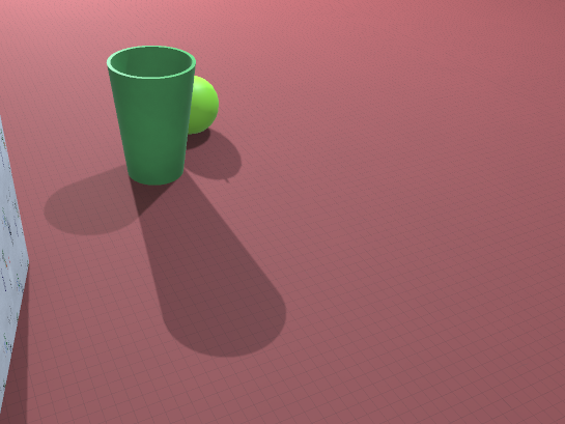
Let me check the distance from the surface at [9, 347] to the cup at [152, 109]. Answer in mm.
A string stretched from the surface at [9, 347] to the cup at [152, 109] would measure 211 mm.
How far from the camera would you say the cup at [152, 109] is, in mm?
The camera sees the cup at [152, 109] at a depth of 468 mm.
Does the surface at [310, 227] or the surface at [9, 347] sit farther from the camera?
In this photo, of the surface at [310, 227] and the surface at [9, 347], the more distant one is the surface at [310, 227].
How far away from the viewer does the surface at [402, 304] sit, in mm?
The camera sees the surface at [402, 304] at a depth of 426 mm.
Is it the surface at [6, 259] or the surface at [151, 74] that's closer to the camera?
In this photo, of the surface at [6, 259] and the surface at [151, 74], the one closer to the camera is the surface at [6, 259].
